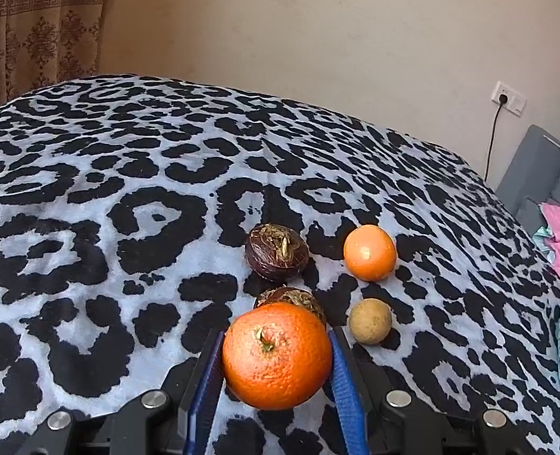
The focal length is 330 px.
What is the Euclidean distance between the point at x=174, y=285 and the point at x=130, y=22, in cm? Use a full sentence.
distance from the point at x=174, y=285 to the point at x=130, y=22 is roughly 113.2 cm
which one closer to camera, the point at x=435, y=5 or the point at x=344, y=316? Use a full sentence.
From the camera's viewpoint, the closer of the point at x=435, y=5 and the point at x=344, y=316 is the point at x=344, y=316.
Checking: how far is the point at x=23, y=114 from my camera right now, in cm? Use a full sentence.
The camera is separated from the point at x=23, y=114 by 26.9 cm.
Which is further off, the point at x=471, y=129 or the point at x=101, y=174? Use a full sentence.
Depth comparison of the point at x=471, y=129 and the point at x=101, y=174: the farther is the point at x=471, y=129.
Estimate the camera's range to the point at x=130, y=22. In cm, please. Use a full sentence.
The camera sees the point at x=130, y=22 at a depth of 88.9 cm.
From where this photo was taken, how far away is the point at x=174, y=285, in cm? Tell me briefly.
The scene depth at the point at x=174, y=285 is 18.0 cm.
